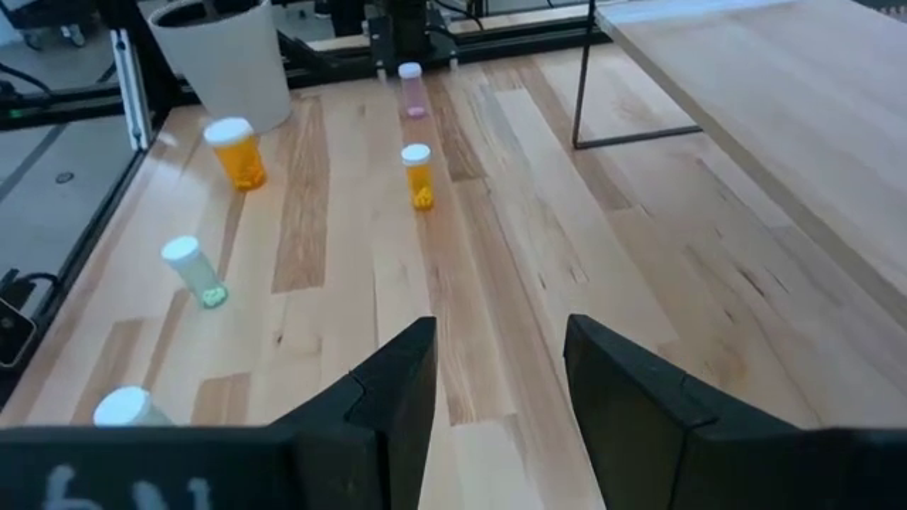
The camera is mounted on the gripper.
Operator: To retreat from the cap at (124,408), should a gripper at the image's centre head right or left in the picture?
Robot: right
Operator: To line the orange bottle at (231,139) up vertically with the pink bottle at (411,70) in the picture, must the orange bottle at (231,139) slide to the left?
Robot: no
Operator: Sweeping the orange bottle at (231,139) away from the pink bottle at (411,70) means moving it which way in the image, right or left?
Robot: left
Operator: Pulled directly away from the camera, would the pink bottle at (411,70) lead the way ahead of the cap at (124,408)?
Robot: yes
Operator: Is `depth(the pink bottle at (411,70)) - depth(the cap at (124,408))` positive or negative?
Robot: positive
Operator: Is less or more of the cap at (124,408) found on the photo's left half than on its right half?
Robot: more
